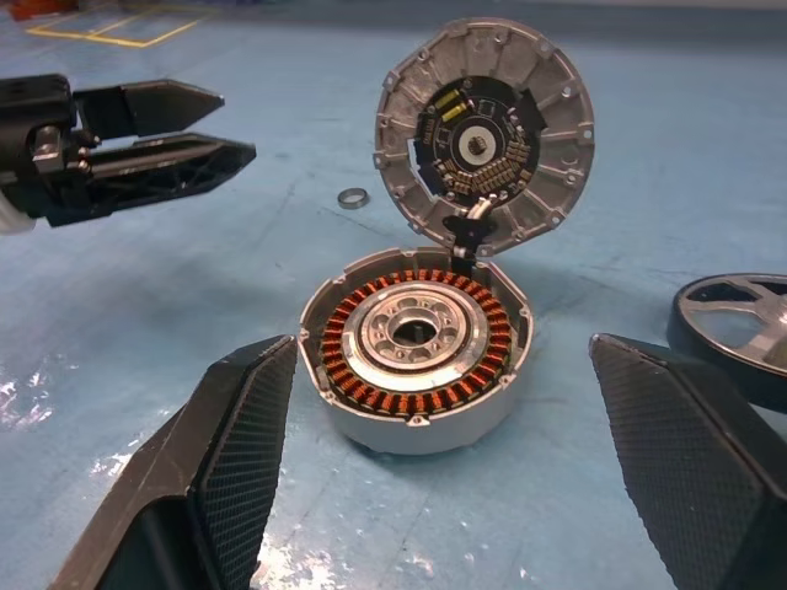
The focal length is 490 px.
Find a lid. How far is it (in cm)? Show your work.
Position in the image: (485, 134)
Edge pixels: (435, 37), (535, 236)
Size in pixels = sqrt((535 - 435)^2 + (236 - 37)^2) = 223 px
True size: about 8.7 cm
Depth = focal length * true size / size in pixels = 490 * 8.7 / 223 = 19.1 cm
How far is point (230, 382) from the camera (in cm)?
7.8
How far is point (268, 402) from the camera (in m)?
0.087
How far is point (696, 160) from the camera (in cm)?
30.5
